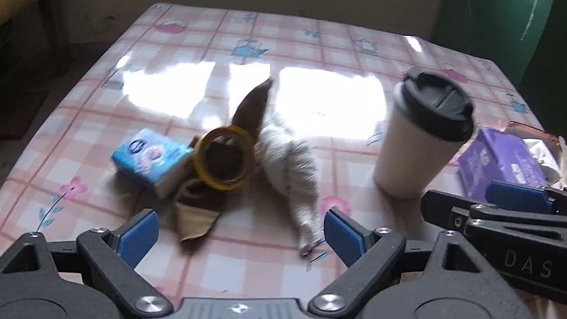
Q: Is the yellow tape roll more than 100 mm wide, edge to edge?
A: No.
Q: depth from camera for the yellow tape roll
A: Approx. 283 mm.
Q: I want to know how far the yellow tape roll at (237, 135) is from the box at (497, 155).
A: Approx. 280 mm.
